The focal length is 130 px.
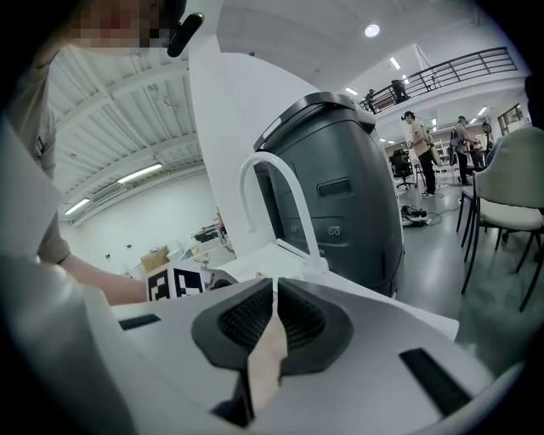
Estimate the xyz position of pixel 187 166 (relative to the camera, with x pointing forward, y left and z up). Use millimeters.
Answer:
(3125, 2484, 1425)

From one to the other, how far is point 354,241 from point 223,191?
1.992ft

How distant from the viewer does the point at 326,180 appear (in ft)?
1.383

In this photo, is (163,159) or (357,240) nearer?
(357,240)

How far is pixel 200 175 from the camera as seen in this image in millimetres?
3365

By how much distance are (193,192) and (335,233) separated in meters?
3.907

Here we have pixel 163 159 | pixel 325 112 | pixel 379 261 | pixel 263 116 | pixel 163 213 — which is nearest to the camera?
pixel 325 112

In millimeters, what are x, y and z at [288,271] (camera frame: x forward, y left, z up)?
(416, -48, -189)

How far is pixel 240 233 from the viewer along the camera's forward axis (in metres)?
0.647

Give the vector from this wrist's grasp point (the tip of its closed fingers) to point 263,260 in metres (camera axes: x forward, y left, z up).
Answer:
(0.449, 0.041, -0.146)

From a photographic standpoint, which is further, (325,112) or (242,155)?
(242,155)

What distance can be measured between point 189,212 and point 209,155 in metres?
3.442

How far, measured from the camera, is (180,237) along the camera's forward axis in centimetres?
318.7

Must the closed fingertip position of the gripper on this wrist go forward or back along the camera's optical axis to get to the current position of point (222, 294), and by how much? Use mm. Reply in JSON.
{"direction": "back", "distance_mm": 33}

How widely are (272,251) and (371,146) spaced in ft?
1.933

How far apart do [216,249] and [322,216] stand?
758 mm

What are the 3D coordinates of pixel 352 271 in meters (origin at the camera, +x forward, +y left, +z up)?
(0.439, -0.306, -0.219)

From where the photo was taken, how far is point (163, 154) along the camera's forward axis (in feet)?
6.982

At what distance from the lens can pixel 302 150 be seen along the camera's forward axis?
1.491 ft

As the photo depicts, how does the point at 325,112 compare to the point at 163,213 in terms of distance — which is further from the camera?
the point at 163,213

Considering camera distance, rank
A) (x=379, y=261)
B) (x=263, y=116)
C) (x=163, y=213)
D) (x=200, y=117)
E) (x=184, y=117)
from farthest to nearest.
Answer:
(x=163, y=213) → (x=184, y=117) → (x=263, y=116) → (x=200, y=117) → (x=379, y=261)

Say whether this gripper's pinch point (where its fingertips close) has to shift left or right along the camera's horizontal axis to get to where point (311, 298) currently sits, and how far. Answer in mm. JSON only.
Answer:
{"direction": "right", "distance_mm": 30}

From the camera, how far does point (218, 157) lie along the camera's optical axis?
582 mm

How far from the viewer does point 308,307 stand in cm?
6.7

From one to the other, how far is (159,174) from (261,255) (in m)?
4.109

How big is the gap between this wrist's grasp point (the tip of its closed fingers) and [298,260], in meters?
0.352

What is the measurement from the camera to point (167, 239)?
9.953 ft
